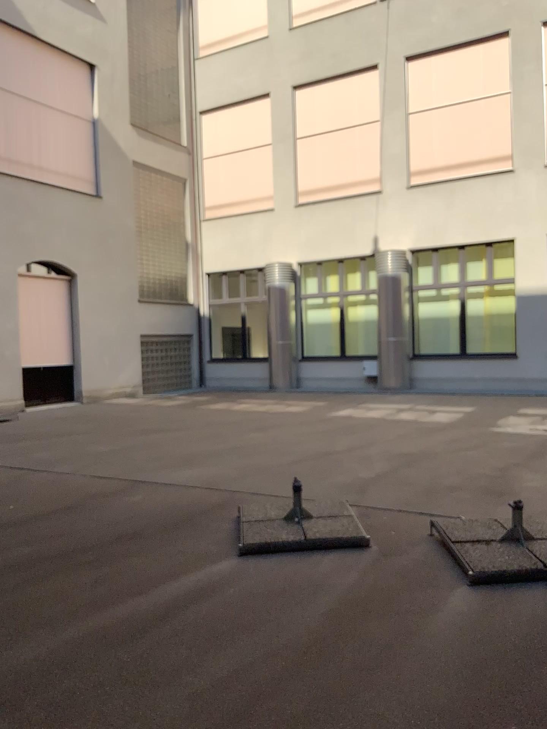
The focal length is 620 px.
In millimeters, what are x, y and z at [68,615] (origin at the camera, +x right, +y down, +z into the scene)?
(-1092, 1339, 3256)

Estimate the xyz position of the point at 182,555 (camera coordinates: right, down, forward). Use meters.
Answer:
(-0.61, 1.27, 4.05)

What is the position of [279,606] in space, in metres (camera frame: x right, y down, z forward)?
(0.02, 1.29, 3.24)

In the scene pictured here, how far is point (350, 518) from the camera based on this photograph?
14.7 feet

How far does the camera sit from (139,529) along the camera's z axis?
4.55 m

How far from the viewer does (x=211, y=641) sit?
9.57ft

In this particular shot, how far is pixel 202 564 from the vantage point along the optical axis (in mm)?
3893

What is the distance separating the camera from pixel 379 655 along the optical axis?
8.95 feet

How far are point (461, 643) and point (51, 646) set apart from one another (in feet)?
6.31

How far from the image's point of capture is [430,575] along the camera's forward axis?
3.56 m

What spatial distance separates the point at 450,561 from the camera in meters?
3.73

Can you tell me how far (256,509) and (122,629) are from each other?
192cm

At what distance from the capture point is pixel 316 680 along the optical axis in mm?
2557

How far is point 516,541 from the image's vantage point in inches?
146
